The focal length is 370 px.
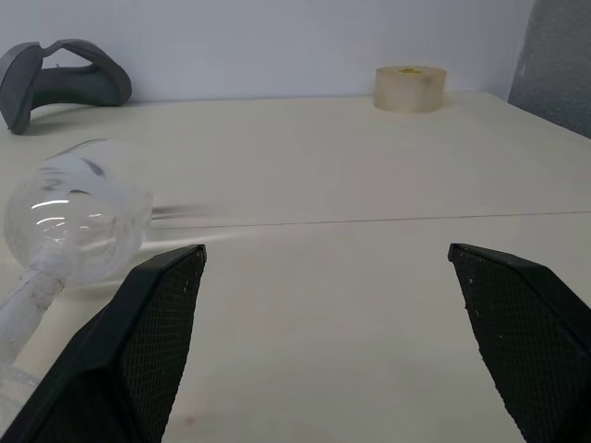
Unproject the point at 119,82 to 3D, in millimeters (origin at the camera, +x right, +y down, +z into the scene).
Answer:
(-260, -214, 562)

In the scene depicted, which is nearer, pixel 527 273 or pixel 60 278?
pixel 527 273

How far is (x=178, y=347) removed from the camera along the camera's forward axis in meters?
0.082

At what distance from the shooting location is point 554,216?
28.6 centimetres

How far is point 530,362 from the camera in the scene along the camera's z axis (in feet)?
0.229

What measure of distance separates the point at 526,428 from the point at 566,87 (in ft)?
2.094

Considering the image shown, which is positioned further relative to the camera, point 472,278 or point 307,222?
point 307,222

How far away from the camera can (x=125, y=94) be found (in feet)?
1.892

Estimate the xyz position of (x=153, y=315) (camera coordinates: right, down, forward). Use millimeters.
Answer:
(-25, 18, 68)

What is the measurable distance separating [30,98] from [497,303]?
22.09 inches

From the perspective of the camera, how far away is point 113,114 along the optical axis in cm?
56.7

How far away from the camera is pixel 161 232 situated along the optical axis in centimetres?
27.1

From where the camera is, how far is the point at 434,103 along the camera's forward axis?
1.786ft

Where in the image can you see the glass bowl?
[74,217]

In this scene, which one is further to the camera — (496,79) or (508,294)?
(496,79)

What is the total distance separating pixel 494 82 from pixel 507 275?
0.696 meters

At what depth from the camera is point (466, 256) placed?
95 mm
